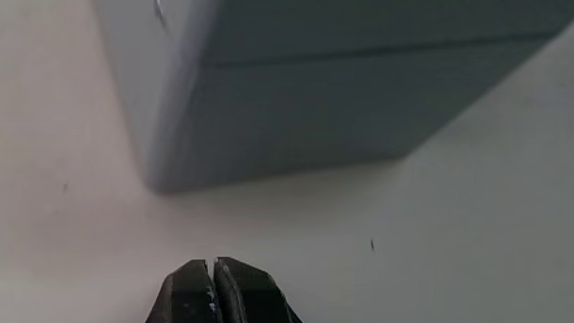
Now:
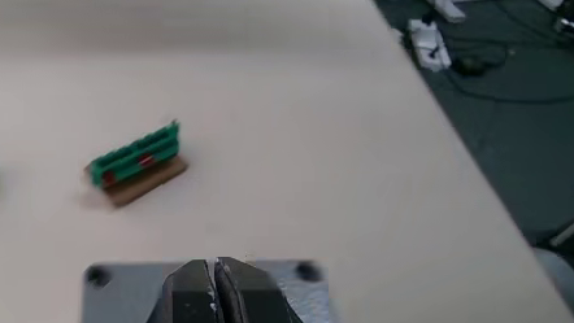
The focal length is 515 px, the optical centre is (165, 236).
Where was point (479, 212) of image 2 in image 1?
out of view
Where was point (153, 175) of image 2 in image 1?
out of view
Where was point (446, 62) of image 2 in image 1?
out of view
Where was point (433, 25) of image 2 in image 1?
out of view
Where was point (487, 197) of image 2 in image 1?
out of view
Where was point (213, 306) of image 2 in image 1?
on the gripper
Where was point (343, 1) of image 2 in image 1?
out of view
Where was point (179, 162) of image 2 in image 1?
out of view
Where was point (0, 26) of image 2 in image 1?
out of view
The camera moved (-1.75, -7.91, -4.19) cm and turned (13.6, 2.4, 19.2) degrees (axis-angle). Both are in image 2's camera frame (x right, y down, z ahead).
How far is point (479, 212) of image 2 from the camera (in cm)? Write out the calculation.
Match in image 1: out of view, so can't triangulate
Estimated depth ≈ 22.6 cm
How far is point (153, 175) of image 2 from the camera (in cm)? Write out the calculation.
Match in image 1: out of view, so can't triangulate
Estimated depth ≈ 23.3 cm
